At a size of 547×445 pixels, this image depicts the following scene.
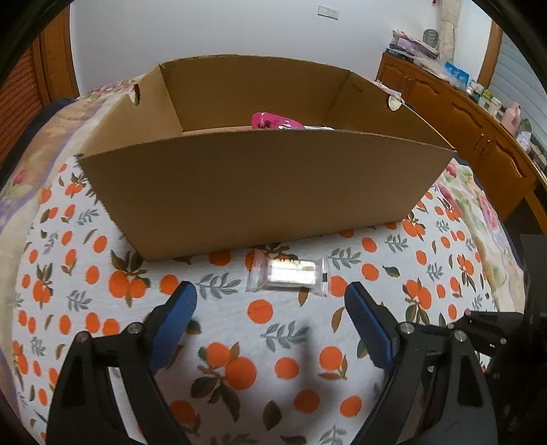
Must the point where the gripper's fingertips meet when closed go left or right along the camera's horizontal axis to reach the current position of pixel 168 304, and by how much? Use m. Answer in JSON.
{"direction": "left", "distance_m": 0.050}

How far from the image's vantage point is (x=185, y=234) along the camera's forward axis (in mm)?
150

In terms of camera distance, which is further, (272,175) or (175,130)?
(175,130)

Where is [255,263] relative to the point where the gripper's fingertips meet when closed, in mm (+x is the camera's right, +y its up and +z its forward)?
(-13, 5, 43)

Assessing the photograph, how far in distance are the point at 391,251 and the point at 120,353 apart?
25.4 cm

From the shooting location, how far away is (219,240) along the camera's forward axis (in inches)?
6.66

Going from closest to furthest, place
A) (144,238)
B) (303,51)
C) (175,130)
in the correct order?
(144,238) → (175,130) → (303,51)

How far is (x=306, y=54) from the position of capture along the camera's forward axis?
4.022 ft

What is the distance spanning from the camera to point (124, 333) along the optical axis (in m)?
0.06

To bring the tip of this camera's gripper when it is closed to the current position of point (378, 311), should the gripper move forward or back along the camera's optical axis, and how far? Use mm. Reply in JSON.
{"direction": "back", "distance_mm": 48}

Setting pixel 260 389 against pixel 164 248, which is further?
pixel 164 248

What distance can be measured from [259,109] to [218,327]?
1.027ft

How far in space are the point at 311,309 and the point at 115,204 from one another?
169 millimetres

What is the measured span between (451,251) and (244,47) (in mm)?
1677

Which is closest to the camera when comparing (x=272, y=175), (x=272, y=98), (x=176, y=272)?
(x=272, y=175)

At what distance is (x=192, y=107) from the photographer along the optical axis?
26.9 cm

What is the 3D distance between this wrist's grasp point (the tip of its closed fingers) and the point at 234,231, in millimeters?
54

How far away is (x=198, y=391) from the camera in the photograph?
0.12 metres

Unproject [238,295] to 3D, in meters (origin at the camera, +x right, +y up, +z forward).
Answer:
(-0.028, -0.057, 0.168)

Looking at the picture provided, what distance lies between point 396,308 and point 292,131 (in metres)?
0.19

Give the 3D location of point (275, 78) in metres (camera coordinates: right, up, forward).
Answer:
(0.006, 0.229, 0.264)

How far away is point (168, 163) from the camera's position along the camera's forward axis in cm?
9.3

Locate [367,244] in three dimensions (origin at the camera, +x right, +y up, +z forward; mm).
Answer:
(106, -19, 216)

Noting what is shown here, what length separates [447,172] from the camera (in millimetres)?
392

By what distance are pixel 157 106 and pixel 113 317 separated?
231mm

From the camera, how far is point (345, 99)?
11.52 inches
